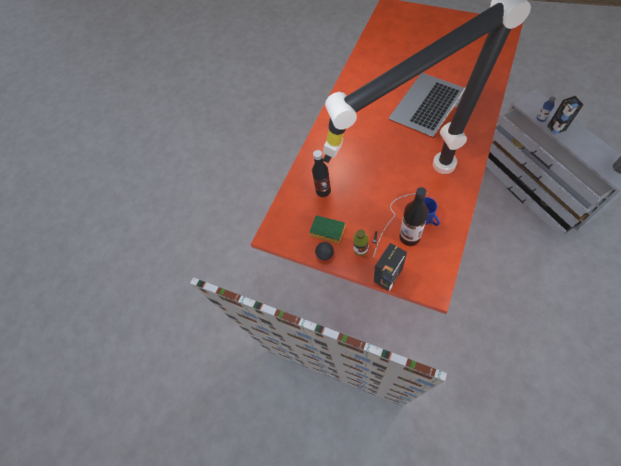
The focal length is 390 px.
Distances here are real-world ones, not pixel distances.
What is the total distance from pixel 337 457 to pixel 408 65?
1764mm

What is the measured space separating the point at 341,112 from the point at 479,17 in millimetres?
419

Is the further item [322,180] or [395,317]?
[395,317]

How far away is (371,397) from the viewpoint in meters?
1.972

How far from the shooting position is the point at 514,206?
7.772ft

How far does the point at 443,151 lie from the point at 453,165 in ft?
0.282

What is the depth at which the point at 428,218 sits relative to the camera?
4.487 ft

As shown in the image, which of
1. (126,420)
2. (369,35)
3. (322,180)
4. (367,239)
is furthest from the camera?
(126,420)

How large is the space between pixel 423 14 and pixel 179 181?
1.864 meters

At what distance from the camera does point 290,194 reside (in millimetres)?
1537

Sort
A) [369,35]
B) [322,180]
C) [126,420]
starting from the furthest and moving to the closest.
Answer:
[126,420]
[369,35]
[322,180]

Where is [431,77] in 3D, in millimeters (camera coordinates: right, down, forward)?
(552, -710, 1731)

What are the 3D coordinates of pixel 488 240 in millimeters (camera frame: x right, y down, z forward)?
(1083, 48, 2285)

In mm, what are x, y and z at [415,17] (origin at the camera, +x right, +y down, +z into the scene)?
(541, -1108, 1952)

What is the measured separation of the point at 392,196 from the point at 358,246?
0.962 ft

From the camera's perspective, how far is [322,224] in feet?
4.653

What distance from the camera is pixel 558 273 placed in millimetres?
2143

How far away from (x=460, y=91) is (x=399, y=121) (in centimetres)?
32.0

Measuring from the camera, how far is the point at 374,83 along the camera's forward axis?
102.0cm

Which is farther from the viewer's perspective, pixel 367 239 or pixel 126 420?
pixel 126 420

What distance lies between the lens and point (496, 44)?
1.024 meters

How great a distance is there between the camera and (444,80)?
1.711 meters

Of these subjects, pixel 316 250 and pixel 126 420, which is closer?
pixel 316 250
